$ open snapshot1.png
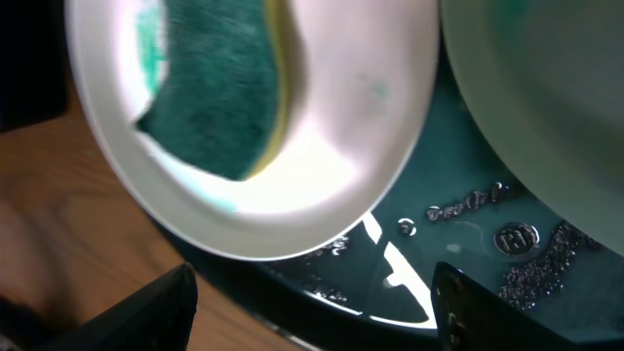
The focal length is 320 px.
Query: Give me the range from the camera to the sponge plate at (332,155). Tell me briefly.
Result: 6 inches.
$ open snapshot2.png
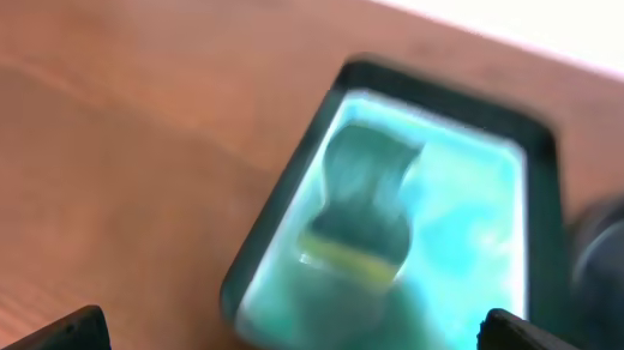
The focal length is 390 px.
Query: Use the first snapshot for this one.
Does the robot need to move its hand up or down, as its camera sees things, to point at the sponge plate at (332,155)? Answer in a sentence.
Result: Go up to aim at the sponge plate at (332,155).
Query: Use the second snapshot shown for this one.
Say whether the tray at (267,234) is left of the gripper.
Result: yes
